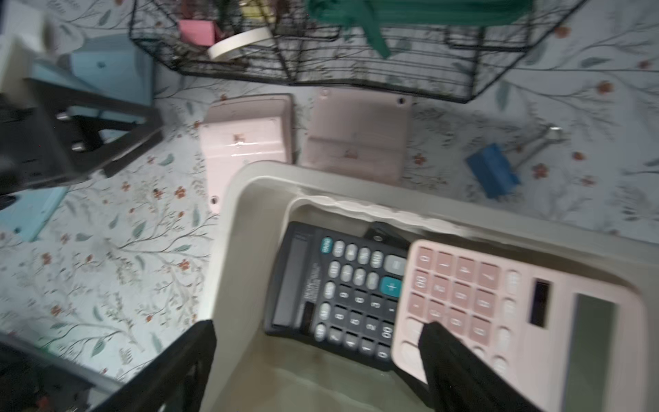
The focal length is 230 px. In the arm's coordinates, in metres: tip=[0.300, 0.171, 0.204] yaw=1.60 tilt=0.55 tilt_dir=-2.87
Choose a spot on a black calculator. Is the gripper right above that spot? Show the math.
Black calculator: at (337, 273)
Going straight down, the gripper lands at: (342, 261)
Offset right in the picture ~ -0.005 m
Offset up in the picture ~ -0.012 m
Picture right, in the arm's axes = (cos(yaw), sin(yaw)) = (cos(1.60), sin(1.60)) = (-0.029, 1.000)
Picture up, in the arm's axes = (-sin(yaw), cos(yaw)) = (-1.000, -0.029)
Move = offset right * picture right + offset up * picture up = -0.005 * (-0.029, 1.000) + (-0.012) * (-1.000, -0.029) = (0.012, -0.005) m
Target = tip + move = (0.300, 0.171) + (0.012, -0.005) = (0.312, 0.166) m
Distance to move = sqrt(0.012**2 + (-0.005)**2) = 0.013 m
Lined up (within 0.02 m)? 0.013 < 0.02, so yes
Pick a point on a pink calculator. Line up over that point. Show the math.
Pink calculator: at (554, 328)
Going straight down, the gripper lands at: (342, 261)
Offset right in the picture ~ 0.160 m
Offset up in the picture ~ -0.031 m
Picture right, in the arm's axes = (cos(yaw), sin(yaw)) = (cos(1.60), sin(1.60)) = (-0.029, 1.000)
Picture up, in the arm's axes = (-sin(yaw), cos(yaw)) = (-1.000, -0.029)
Move = offset right * picture right + offset up * picture up = 0.160 * (-0.029, 1.000) + (-0.031) * (-1.000, -0.029) = (0.026, 0.161) m
Target = tip + move = (0.300, 0.171) + (0.026, 0.161) = (0.326, 0.332) m
Distance to move = sqrt(0.026**2 + 0.161**2) = 0.163 m
Lined up before the move (within 0.02 m)? 0.163 >= 0.02, so no
